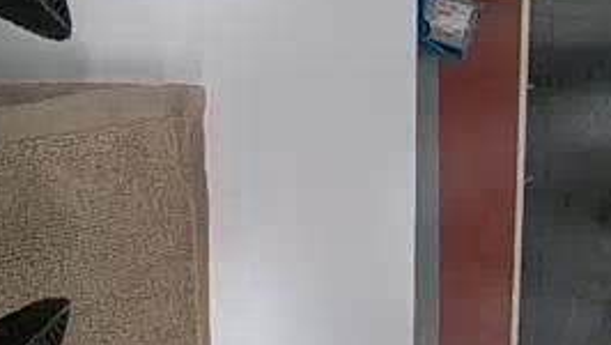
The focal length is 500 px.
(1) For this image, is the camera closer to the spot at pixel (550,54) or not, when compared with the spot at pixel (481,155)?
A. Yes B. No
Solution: B.
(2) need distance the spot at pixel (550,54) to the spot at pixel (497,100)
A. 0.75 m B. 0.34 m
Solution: A.
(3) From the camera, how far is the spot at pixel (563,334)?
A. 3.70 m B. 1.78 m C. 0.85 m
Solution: A.
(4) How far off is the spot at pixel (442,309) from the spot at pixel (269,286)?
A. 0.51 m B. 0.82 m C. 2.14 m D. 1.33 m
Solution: C.
